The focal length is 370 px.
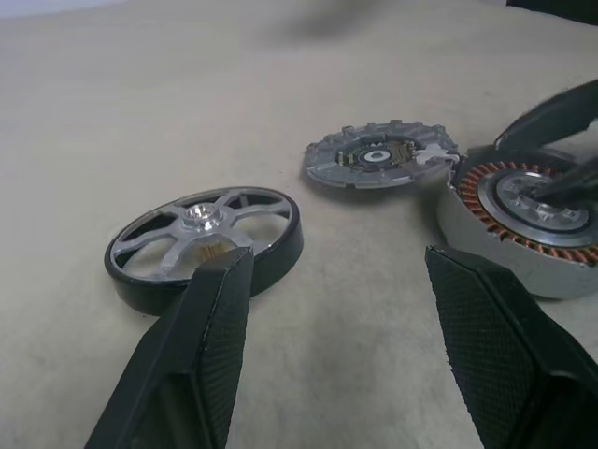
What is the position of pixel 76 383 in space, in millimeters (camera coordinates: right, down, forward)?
(-84, 59, 138)

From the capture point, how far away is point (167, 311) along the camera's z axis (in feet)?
0.227

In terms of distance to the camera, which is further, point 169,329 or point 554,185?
point 554,185

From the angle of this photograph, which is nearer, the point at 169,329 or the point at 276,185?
the point at 169,329

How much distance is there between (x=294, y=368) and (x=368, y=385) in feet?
0.093

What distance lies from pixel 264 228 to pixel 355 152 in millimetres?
84

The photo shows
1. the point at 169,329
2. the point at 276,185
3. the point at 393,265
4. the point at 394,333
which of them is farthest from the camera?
the point at 276,185

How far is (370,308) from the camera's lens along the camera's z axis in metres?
0.162

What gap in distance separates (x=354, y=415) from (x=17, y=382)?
128 mm

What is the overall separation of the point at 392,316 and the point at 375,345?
17 millimetres

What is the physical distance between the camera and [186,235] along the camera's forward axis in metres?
0.163

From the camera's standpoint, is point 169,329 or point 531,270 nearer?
point 169,329

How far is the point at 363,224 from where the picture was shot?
203 millimetres

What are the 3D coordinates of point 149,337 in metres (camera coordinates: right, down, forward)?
(-0.026, 0.019, 0.065)

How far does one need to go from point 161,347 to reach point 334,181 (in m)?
0.153

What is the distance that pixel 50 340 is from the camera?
0.500ft

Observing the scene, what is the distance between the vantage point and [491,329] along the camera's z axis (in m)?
0.069

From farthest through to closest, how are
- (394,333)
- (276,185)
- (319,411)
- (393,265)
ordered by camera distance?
(276,185)
(393,265)
(394,333)
(319,411)

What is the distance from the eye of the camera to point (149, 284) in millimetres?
138

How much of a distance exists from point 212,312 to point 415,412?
0.098m

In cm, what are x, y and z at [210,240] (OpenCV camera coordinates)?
(-3.9, 0.6, 16.3)

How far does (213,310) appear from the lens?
0.222 feet

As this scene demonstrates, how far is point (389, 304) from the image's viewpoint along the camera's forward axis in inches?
6.46
